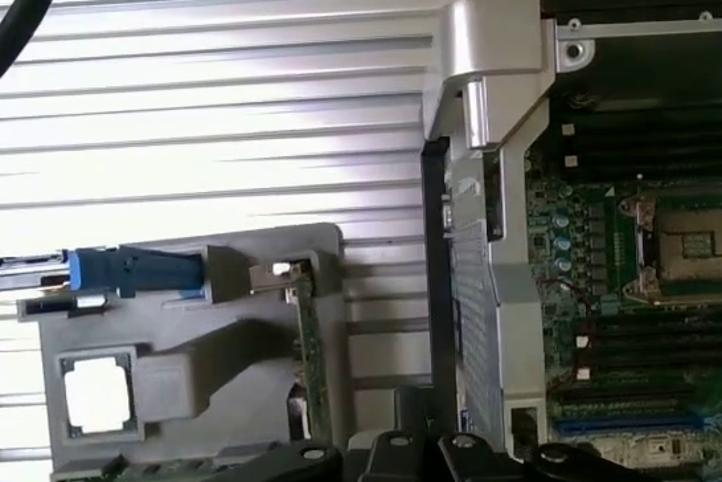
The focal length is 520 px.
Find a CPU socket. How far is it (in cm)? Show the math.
Pixel: (700, 249)
Opposite edges: (692, 189), (697, 303)
Apparent size = √((697 − 692)² + (303 − 189)²) = 114 px
True size ≈ 7.5 cm
Depth = focal length × true size / apparent size = 520 × 7.5 / 114 = 34.2 cm
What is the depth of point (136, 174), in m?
0.374
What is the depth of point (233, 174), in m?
0.372
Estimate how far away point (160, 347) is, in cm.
36.5
